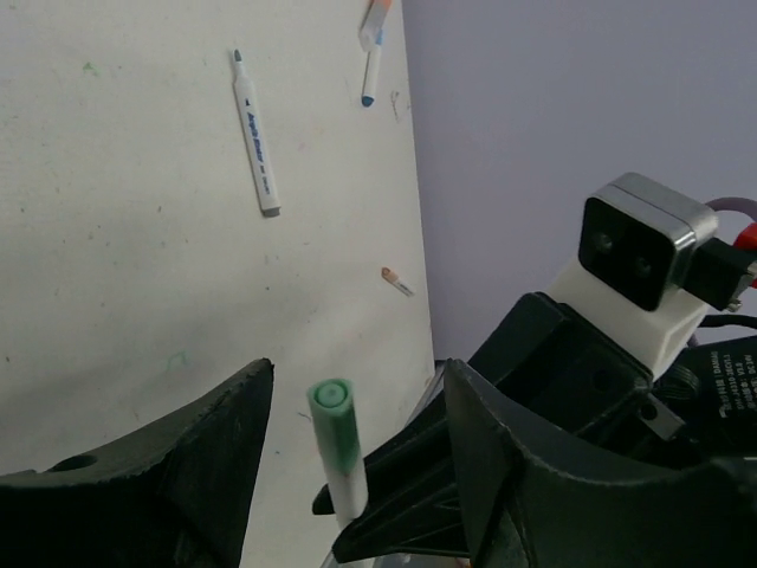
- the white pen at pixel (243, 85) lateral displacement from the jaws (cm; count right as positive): -8.6
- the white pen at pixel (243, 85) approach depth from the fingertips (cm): 22.5
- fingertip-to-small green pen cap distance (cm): 2.8
